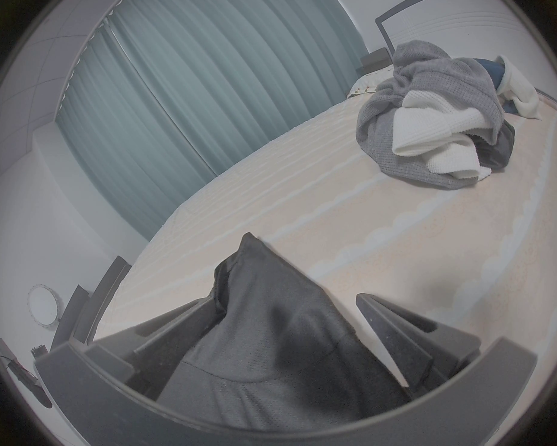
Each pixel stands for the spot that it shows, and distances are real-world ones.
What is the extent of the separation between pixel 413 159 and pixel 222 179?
0.830m

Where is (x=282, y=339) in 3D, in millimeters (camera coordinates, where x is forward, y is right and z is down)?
(91, 2, 78)

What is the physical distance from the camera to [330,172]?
23.9 centimetres

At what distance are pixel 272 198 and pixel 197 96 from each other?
52.85 inches

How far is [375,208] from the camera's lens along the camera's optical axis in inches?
5.59

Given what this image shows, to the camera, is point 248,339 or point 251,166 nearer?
point 248,339

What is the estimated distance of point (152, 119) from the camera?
1006mm

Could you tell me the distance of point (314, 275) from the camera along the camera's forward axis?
0.431 feet

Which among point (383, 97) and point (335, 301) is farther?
point (383, 97)

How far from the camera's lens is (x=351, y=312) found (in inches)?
3.62

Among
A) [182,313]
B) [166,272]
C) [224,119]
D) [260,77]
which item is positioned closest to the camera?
[182,313]

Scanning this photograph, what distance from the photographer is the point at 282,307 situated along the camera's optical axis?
0.360ft

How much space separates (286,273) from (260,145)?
131.6 centimetres

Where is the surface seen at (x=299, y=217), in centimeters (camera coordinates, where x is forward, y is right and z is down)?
(20.0, 2.8, -0.7)

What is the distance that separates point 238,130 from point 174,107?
2.017 feet

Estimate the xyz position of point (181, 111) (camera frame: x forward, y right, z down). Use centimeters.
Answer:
(100.8, -82.2, -93.6)

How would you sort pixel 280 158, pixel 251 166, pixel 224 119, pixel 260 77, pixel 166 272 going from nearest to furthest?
pixel 166 272
pixel 280 158
pixel 251 166
pixel 260 77
pixel 224 119

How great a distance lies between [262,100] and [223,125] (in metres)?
0.377

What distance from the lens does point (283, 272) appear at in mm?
132

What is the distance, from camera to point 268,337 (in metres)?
0.096

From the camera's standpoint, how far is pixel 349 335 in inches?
2.88

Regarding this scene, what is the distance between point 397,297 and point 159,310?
34.8cm

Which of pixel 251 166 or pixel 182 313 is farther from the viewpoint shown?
pixel 251 166
